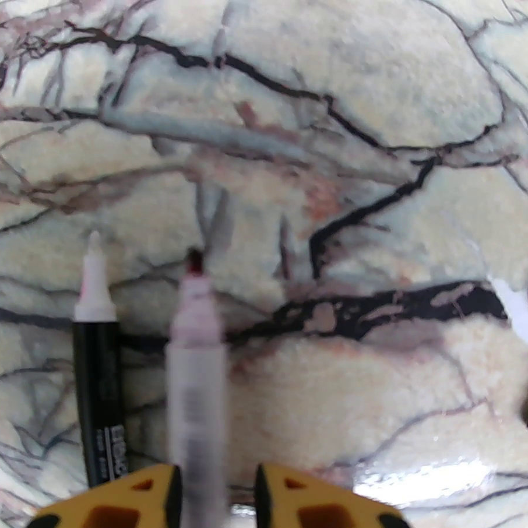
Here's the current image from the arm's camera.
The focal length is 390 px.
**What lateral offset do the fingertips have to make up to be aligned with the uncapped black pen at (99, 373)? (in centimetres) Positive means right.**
-2.8

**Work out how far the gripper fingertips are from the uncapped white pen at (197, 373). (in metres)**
0.024

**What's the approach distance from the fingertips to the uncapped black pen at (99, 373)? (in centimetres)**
2.2

